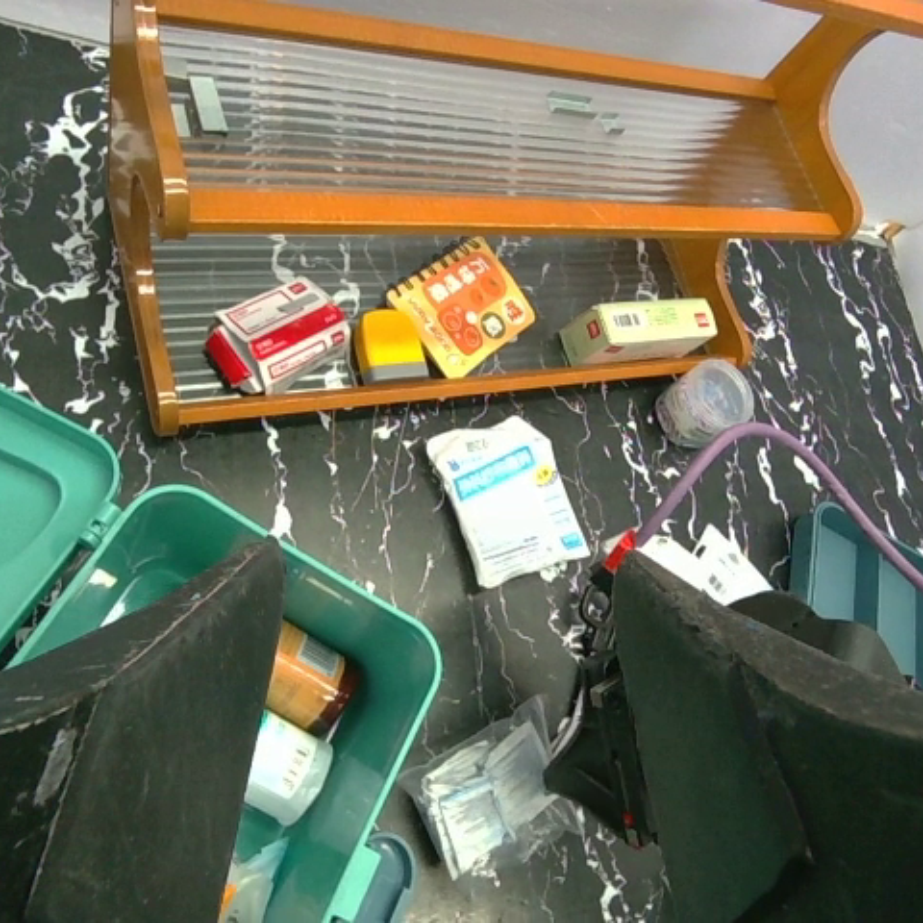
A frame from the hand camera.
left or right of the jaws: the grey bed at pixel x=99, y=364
I'd need a view that shows the grey bed, and this one doesn't.

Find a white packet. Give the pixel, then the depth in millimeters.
x=506, y=497, 521 mm

